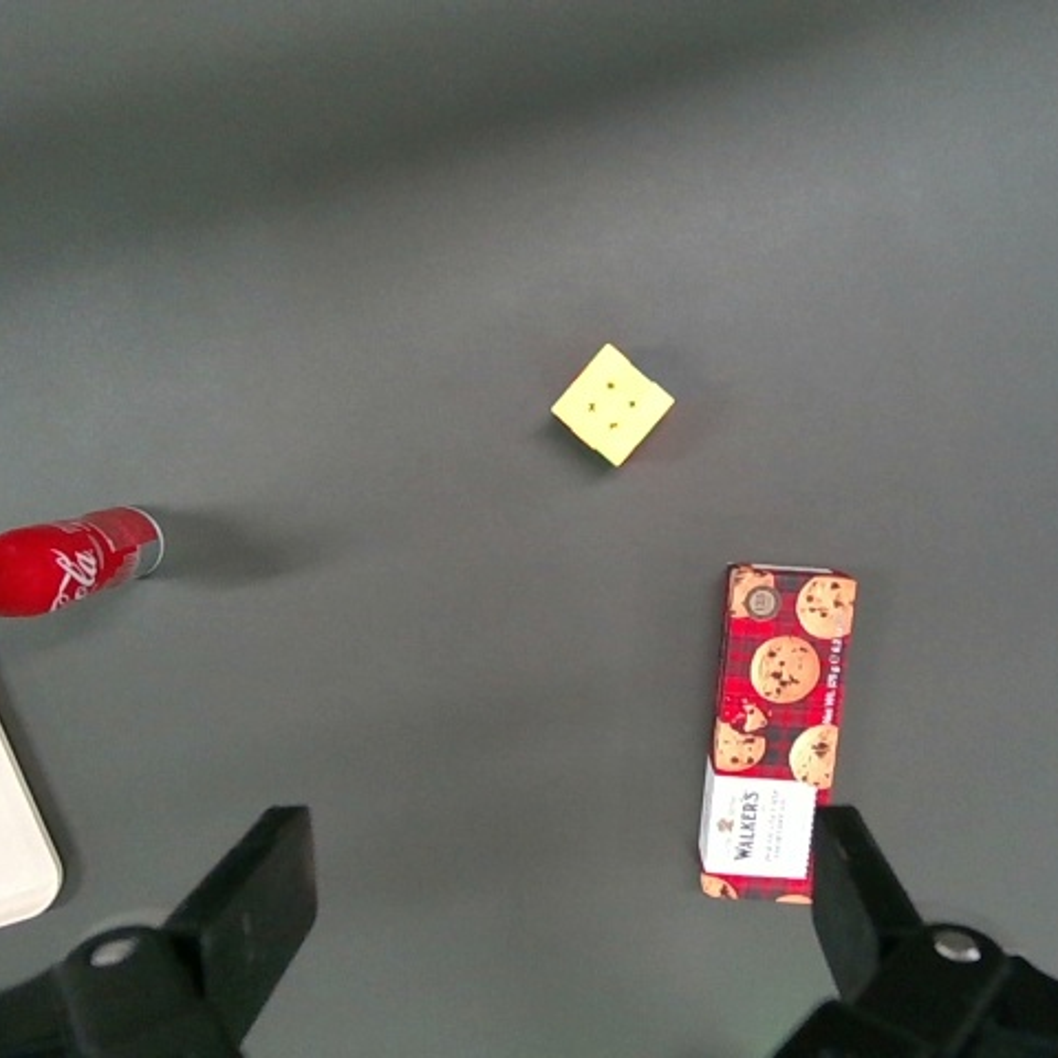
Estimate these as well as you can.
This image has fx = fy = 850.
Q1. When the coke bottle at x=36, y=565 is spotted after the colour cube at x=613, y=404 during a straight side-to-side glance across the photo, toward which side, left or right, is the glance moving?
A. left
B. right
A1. A

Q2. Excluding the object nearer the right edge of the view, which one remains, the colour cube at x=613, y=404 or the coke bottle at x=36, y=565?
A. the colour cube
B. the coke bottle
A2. B

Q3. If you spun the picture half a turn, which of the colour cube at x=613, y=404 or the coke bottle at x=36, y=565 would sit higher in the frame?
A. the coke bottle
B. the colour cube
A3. A

